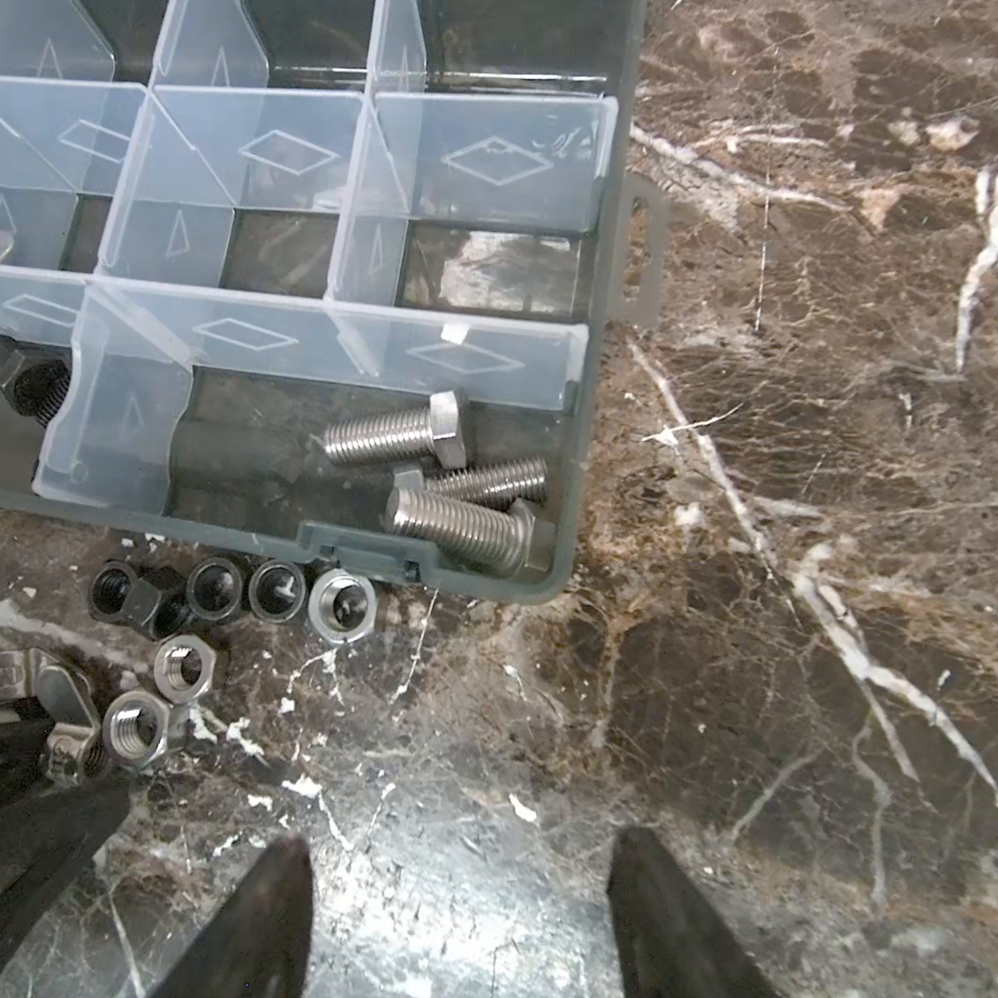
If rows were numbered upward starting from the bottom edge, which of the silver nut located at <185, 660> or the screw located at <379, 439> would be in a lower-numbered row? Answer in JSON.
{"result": "the silver nut"}
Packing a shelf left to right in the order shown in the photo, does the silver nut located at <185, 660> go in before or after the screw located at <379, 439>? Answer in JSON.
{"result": "before"}
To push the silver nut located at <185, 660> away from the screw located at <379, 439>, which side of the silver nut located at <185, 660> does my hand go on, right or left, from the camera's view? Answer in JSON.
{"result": "right"}
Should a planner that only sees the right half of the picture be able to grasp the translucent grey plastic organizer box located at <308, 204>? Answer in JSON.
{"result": "no"}
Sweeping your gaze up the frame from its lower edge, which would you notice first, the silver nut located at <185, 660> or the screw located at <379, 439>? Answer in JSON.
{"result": "the silver nut"}
